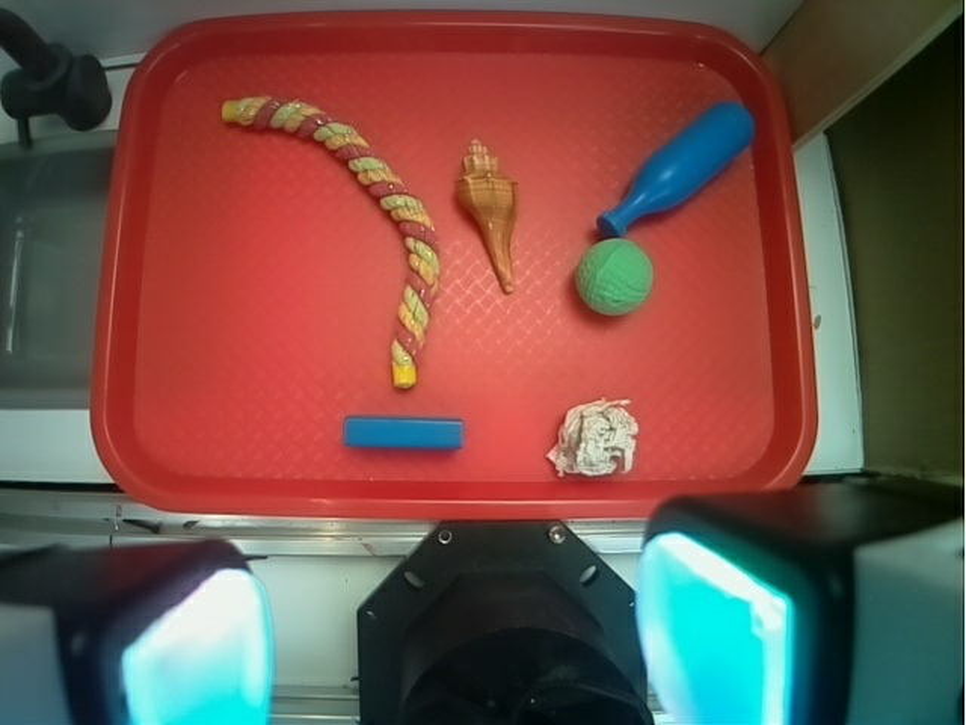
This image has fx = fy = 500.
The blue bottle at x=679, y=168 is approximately 3 cm in width.
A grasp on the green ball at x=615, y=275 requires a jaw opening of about 4 cm.
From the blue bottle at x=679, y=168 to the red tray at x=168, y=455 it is 34 cm.
